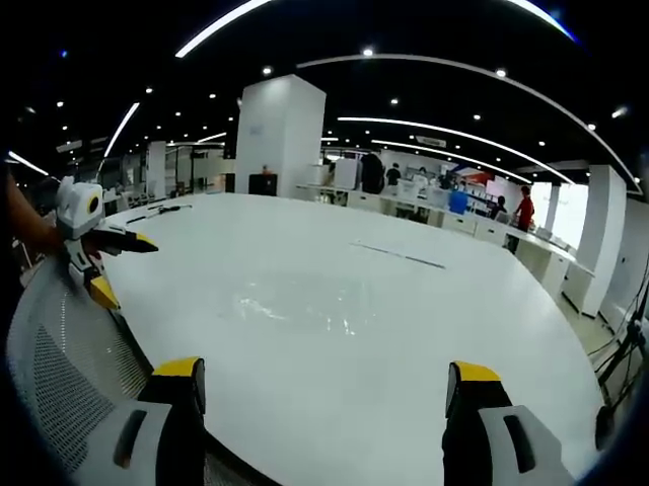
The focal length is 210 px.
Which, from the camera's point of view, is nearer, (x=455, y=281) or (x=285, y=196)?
(x=455, y=281)

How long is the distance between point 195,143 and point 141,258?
633.5 cm

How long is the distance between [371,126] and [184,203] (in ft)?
16.788

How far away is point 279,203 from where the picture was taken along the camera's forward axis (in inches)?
49.13

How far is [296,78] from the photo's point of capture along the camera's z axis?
2.110m

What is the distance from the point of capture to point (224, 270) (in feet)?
1.344

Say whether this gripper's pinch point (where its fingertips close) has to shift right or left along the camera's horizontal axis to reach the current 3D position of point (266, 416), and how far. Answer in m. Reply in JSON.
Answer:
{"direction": "left", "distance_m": 0.066}

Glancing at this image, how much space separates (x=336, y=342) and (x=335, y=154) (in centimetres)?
592.0

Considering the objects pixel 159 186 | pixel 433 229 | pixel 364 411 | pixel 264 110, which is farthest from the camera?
pixel 159 186

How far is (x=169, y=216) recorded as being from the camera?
0.825 meters

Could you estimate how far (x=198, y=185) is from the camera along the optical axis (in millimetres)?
4955

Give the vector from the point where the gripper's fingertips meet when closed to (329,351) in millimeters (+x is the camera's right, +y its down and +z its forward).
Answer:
(-5, 59, 121)

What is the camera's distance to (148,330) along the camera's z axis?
21.7cm

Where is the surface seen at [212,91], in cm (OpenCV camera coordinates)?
(-224.0, -337.9, 286.3)

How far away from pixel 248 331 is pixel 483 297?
19.26 inches

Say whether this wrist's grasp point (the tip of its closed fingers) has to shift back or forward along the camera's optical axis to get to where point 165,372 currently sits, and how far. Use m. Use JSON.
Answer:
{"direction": "back", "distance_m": 0.059}

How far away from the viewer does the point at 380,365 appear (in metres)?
0.231

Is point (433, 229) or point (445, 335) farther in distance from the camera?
point (433, 229)

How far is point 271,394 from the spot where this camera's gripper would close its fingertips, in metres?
0.118

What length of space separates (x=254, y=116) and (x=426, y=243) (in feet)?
9.440

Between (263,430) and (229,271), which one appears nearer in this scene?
(263,430)

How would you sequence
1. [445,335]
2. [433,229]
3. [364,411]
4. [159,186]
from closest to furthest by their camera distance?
[364,411], [445,335], [433,229], [159,186]

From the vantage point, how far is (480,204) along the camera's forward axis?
11.498 ft

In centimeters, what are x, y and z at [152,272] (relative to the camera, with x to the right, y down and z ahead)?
(-37.4, 2.9, 35.8)

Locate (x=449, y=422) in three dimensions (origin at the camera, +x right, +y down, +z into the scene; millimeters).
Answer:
(55, 72, 62)

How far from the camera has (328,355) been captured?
0.793 ft

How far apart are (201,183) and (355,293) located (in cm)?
615.2
